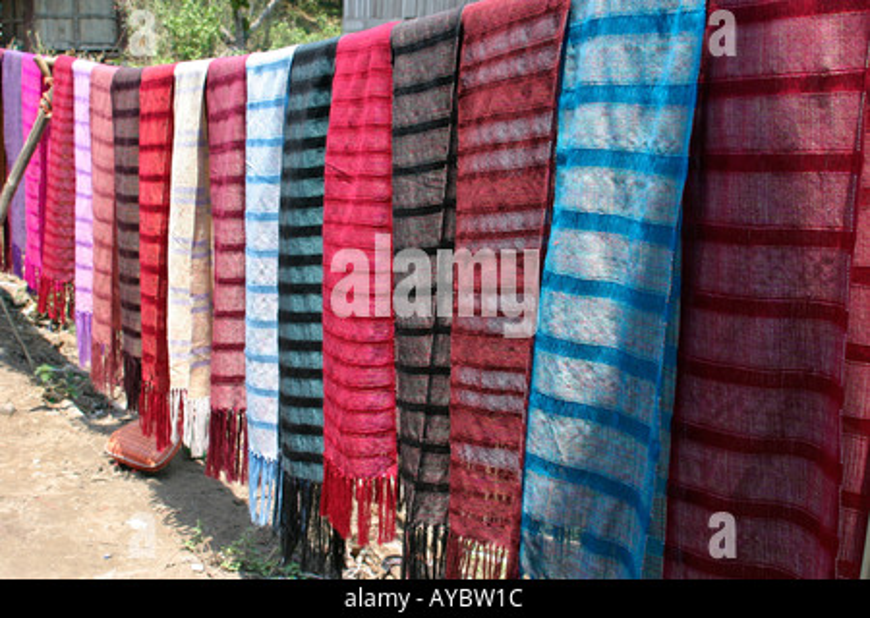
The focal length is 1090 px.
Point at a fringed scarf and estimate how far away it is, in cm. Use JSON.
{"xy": [424, 234], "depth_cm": 172.1}
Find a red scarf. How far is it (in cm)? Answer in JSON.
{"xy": [360, 337], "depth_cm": 180.4}
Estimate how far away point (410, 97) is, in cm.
173.3
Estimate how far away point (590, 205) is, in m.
1.462
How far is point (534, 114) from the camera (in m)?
1.561
